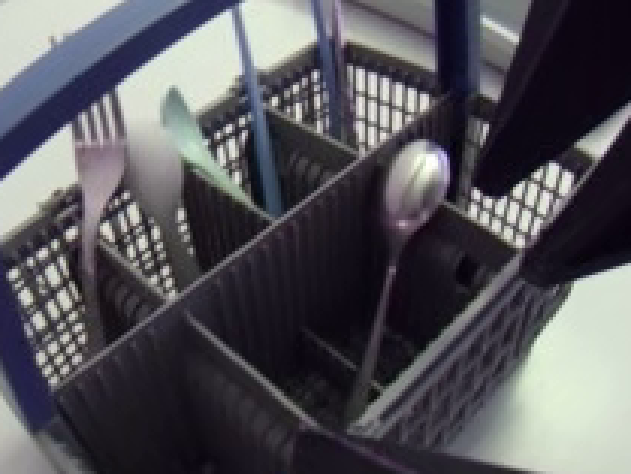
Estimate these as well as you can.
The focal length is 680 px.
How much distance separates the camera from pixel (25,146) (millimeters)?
Maybe 135 millimeters.

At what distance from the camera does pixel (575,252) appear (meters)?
0.148 meters from the camera.

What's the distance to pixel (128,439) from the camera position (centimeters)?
Roughly 22.8 centimeters.

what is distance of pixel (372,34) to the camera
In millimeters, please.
It's about 561 millimeters away.

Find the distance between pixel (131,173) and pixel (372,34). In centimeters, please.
Somewhere around 35.9 centimeters.

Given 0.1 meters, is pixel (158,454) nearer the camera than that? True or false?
false

